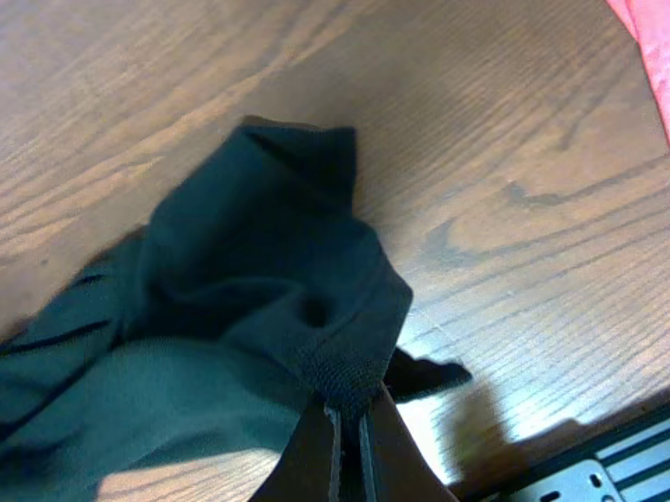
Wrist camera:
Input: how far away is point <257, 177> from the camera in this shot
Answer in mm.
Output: I'd estimate 368 mm.
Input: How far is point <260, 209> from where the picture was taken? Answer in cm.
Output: Depth: 36.9 cm.
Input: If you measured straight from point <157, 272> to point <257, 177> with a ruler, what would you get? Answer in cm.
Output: Estimated: 12.5 cm.
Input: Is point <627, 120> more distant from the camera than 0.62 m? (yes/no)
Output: No.
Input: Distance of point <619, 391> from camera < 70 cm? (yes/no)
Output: Yes.
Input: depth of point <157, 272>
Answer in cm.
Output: It's 39.9 cm away.
